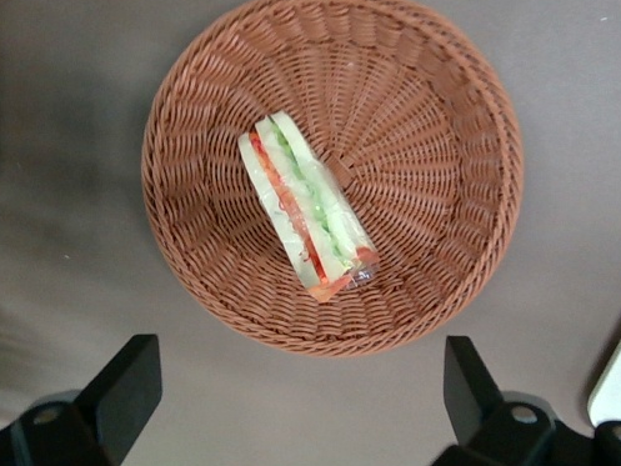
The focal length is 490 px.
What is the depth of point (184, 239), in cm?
39.9
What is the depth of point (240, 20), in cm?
34.6
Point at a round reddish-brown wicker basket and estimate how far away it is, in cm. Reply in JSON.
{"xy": [439, 106], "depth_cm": 39.9}
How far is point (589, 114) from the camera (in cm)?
40.8
